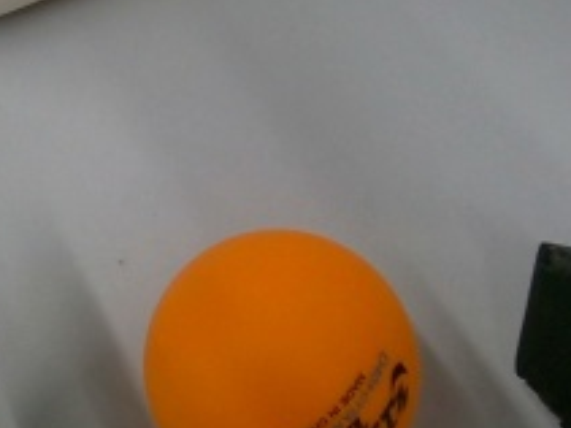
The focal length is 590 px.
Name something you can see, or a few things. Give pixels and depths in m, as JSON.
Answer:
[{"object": "orange ball", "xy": [282, 369], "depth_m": 0.072}]

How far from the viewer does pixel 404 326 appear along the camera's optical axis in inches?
3.24

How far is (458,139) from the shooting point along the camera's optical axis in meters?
0.137

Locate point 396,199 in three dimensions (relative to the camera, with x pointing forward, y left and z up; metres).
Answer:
(0.129, -0.022, 0.003)

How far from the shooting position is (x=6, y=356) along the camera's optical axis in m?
0.105

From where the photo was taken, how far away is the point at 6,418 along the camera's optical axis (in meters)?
0.100

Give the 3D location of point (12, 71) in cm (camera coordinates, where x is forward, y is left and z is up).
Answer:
(13.7, 6.7, 3.5)

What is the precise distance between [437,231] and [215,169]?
48 mm

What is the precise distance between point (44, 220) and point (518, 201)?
9.9 cm

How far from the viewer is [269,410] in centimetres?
7.2

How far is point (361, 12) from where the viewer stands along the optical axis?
154 mm

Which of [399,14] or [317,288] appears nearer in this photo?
[317,288]

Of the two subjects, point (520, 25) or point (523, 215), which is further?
point (520, 25)

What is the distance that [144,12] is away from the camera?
14.9cm

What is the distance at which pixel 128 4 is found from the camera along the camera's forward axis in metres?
0.150

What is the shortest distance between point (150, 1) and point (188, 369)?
0.357 feet

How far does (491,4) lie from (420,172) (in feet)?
0.183
